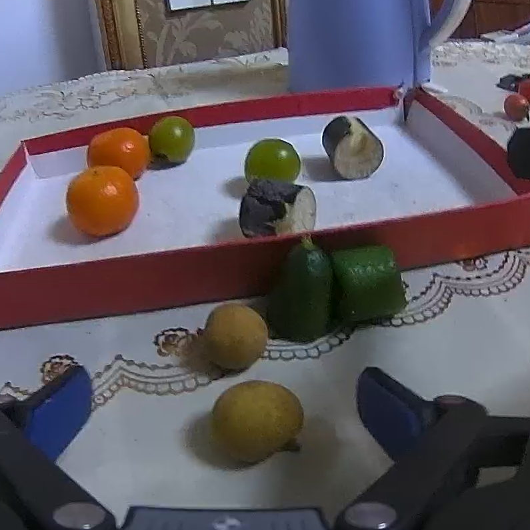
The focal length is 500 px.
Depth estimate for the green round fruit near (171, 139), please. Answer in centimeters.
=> 34.7
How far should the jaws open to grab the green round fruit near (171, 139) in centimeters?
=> 3.3
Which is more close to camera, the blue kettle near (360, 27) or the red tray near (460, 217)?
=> red tray
